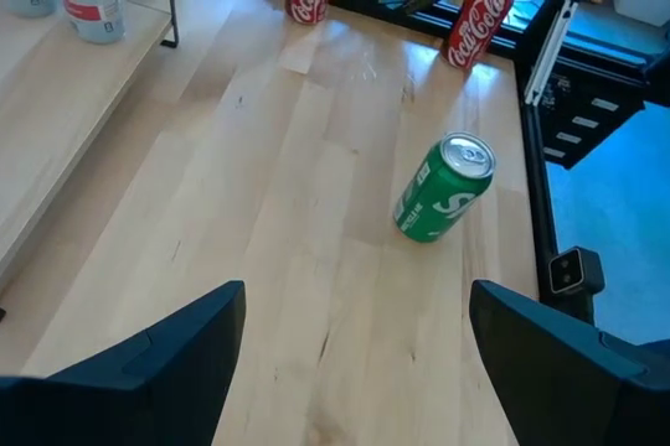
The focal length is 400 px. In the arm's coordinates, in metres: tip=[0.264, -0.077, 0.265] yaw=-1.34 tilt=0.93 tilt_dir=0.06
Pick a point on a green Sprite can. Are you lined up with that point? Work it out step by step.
Green Sprite can: at (452, 180)
Spot straight below the gripper: (259, 422)
Offset right in the picture ≈ 0.149 m
Offset up in the picture ≈ 0.188 m
Picture right, in the arm's axes = (cos(yaw), sin(yaw)) = (cos(-1.34), sin(-1.34)) = (0.229, -0.973)
Picture up, in the arm's axes = (-sin(yaw), cos(yaw)) = (0.973, 0.229)
Move = offset right × picture right + offset up × picture up = 0.149 × (0.229, -0.973) + 0.188 × (0.973, 0.229) = (0.217, -0.102) m
New position = tip + move = (0.264, -0.077) + (0.217, -0.102) = (0.481, -0.179) m
Distance to move = √(0.217² + (-0.102)²) = 0.240 m
Lined up (within 0.02 m)? 0.240 ≥ 0.02, so no
